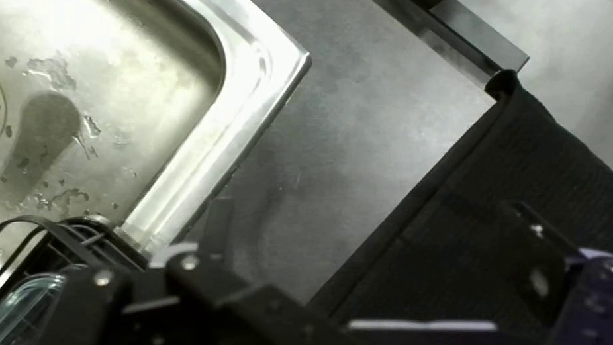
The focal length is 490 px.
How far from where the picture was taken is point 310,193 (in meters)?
0.394

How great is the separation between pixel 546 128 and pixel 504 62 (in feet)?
2.957

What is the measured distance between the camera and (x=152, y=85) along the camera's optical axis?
1.651ft

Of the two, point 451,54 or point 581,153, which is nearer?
point 581,153

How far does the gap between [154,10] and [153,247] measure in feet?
0.829

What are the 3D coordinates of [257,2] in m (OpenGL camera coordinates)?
(-0.039, 0.134, -0.380)

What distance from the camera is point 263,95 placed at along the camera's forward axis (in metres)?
0.382

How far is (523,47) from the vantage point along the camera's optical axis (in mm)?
1279

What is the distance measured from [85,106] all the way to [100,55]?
0.056 m

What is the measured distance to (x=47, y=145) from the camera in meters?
0.504

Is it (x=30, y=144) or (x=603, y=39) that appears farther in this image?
(x=603, y=39)

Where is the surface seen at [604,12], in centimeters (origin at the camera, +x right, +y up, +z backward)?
(75.6, 40.8, -128.4)

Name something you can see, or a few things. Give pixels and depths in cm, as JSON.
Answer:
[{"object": "black cloth", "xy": [448, 227], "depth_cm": 39.4}, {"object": "grey counter", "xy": [343, 127], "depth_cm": 39.1}, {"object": "steel sink", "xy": [118, 74], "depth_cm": 50.1}]

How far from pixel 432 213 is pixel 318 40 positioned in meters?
0.165

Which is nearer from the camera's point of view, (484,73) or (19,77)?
(19,77)

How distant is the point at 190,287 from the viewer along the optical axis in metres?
0.105

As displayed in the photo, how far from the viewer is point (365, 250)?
0.398 meters

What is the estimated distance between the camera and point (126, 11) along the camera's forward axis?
0.494 m
